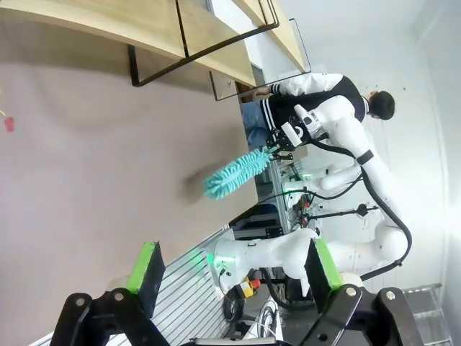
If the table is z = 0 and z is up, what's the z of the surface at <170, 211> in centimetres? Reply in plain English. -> Its height is 0.0 centimetres.
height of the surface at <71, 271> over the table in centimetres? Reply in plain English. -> It's 0.0 centimetres up.
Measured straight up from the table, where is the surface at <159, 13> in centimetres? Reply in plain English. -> Its height is 16.0 centimetres.
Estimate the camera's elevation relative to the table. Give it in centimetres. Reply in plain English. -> The camera is at 43.7 centimetres.
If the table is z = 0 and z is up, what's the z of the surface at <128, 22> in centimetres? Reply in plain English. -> It's 16.0 centimetres up.
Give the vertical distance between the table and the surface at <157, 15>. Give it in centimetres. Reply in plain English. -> Its height is 15.9 centimetres.
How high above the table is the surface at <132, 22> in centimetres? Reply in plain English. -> It's 16.1 centimetres up.
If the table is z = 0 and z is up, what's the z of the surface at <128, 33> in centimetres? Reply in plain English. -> Its height is 16.1 centimetres.
